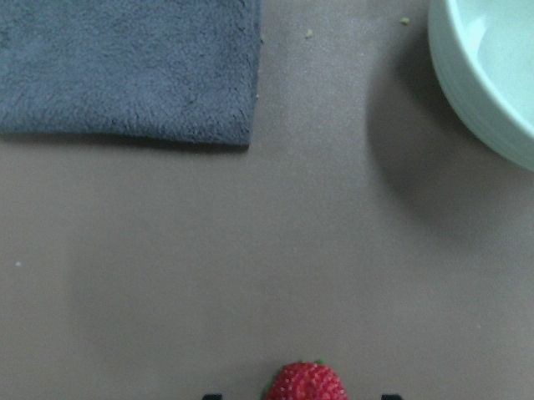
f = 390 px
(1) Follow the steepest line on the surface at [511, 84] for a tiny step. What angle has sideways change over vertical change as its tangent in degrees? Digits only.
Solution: 89
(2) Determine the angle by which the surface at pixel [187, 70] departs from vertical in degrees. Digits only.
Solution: 87
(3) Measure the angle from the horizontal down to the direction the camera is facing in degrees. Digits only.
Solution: 82
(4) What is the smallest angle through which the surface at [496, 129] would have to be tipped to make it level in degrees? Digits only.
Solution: 78
